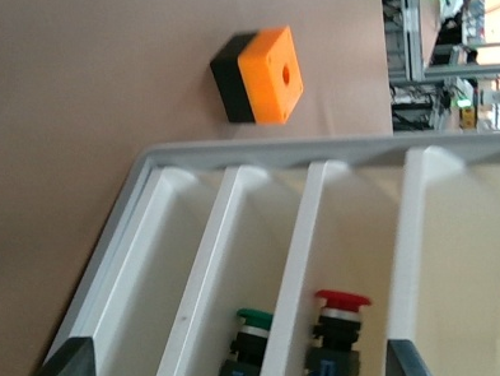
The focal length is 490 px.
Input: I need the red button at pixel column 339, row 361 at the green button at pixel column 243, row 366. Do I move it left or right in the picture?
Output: Left
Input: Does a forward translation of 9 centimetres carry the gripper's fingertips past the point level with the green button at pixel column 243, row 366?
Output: No
